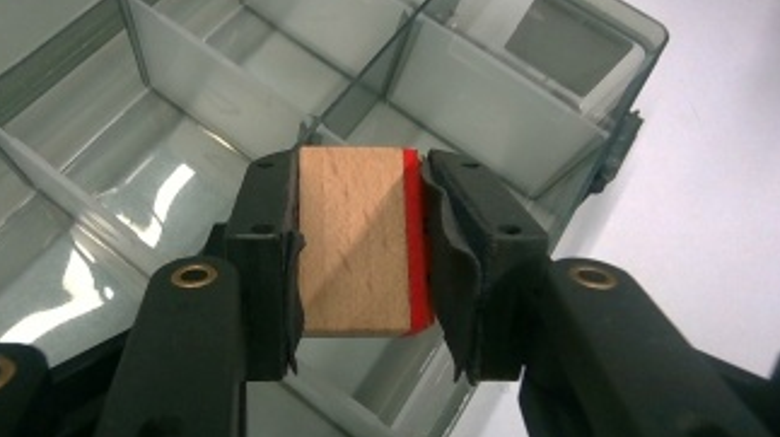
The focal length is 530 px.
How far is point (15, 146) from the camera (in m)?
0.118
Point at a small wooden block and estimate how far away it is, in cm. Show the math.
Position in the image: (358, 182)
Endpoints: (365, 148), (365, 334)
Apparent size = 334 - 148 = 186 px
True size ≈ 3.5 cm
Distance = focal length · true size / apparent size = 530 · 3.5 / 186 = 10.0 cm
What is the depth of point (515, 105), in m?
0.151
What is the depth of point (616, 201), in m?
0.182
